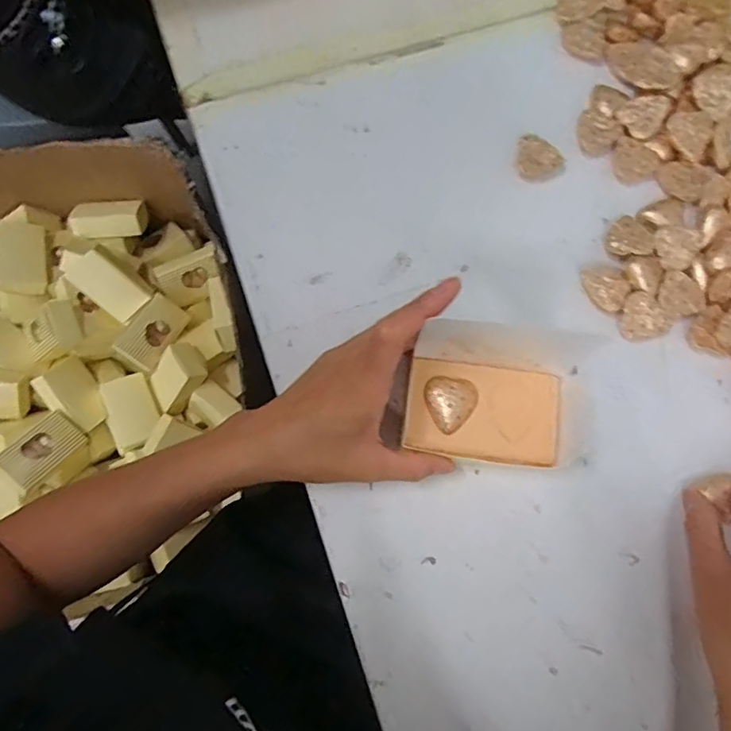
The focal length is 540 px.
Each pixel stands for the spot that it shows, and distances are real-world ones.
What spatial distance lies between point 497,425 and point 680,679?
0.191 m

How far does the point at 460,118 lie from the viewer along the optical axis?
41.4 cm

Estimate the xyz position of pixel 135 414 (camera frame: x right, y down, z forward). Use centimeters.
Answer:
(-33.4, 7.1, 77.8)

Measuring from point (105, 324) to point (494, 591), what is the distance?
685mm

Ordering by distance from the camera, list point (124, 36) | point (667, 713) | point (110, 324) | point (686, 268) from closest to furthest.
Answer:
point (667, 713) < point (686, 268) < point (124, 36) < point (110, 324)

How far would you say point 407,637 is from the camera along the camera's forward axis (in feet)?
1.084

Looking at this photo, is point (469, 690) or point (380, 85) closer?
point (469, 690)

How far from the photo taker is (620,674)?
33.0cm

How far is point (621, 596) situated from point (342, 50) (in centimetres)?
43.8

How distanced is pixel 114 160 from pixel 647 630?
0.806 m

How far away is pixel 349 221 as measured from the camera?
1.285ft

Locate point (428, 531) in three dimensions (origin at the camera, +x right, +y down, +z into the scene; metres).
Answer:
(0.040, 0.106, 0.342)

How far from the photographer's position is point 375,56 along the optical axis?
420mm

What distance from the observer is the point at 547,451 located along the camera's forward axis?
0.327 metres

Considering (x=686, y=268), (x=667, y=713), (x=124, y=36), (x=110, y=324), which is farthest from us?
(x=110, y=324)

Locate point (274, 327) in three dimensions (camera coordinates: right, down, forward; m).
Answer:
(-0.063, -0.026, 0.369)

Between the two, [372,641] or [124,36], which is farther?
[124,36]

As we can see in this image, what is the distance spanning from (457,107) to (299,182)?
138 mm

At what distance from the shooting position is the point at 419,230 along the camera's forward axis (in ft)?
1.291

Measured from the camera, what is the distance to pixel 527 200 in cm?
40.3

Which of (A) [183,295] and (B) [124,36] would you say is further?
(A) [183,295]

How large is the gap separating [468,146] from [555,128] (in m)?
0.069

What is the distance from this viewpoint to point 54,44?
0.607m
